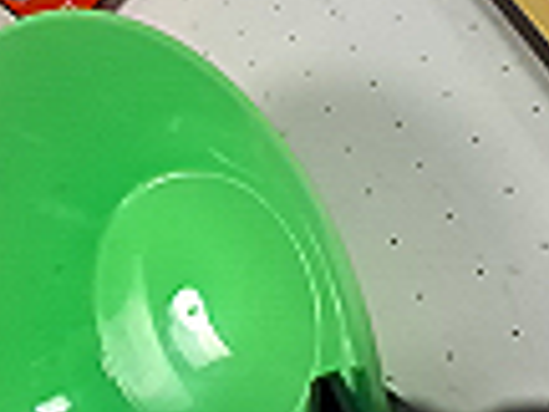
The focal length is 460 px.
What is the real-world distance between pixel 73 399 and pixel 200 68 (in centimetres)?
14.8

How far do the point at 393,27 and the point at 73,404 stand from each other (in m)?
0.21

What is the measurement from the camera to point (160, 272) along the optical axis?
19.1 centimetres

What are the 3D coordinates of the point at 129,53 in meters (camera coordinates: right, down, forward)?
(-0.042, -0.045, 0.133)

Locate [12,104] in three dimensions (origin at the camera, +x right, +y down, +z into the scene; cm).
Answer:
(-9.1, -3.6, 16.0)

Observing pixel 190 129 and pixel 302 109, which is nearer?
pixel 190 129

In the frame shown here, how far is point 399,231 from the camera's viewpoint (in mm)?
188

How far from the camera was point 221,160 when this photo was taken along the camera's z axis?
0.16m

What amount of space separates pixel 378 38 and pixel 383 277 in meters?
0.11

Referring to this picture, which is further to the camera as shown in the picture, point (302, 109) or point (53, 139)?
point (302, 109)

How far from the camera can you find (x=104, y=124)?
16.8 cm

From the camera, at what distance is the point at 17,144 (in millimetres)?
172

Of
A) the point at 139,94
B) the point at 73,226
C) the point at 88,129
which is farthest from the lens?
the point at 73,226

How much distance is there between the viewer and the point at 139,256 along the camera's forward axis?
196mm

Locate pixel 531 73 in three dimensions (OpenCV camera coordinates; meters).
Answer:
(0.103, -0.053, 0.182)

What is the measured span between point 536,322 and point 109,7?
303 millimetres

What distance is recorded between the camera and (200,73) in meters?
0.12

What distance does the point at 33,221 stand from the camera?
189mm

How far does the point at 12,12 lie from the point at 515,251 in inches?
12.05

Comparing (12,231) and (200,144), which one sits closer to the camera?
(200,144)

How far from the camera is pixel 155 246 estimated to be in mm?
192

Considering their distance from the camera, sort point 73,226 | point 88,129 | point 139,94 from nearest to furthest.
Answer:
1. point 139,94
2. point 88,129
3. point 73,226

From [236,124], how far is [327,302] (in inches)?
2.44
